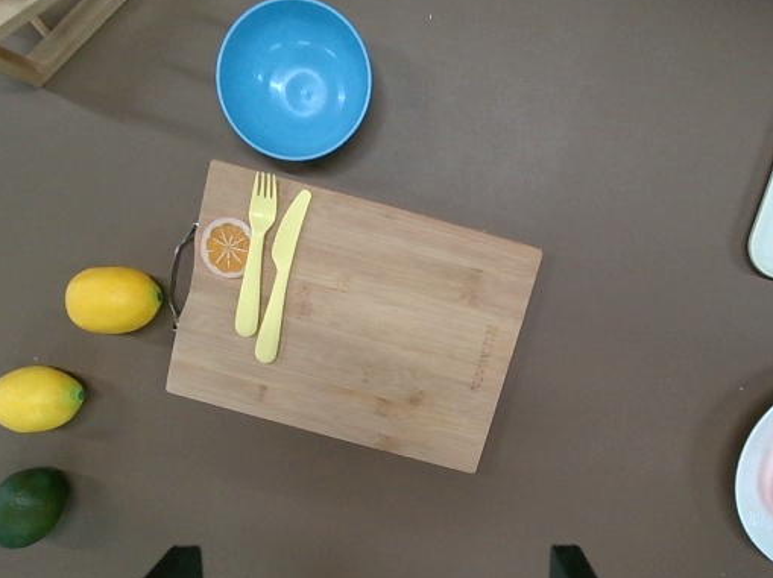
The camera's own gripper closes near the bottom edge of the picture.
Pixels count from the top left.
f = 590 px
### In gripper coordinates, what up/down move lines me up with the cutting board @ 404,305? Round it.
Up: 2 in.

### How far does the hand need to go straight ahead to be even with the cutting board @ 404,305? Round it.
Approximately 17 in.

